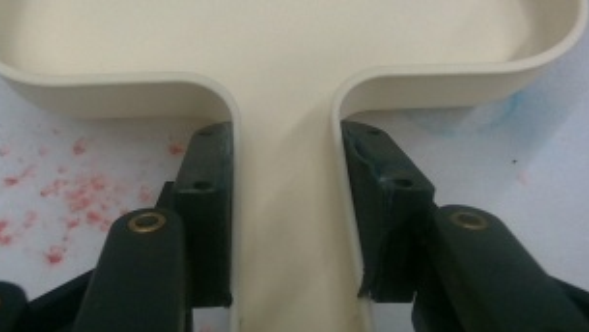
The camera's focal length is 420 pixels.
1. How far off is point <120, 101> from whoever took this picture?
10.3 cm.
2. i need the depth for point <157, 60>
12.6 cm.
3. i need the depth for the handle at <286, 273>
9.6 cm.
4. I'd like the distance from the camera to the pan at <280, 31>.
13.2 cm.
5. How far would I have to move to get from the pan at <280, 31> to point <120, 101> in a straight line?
5.5 cm.
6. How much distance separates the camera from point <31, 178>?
13.0 cm.
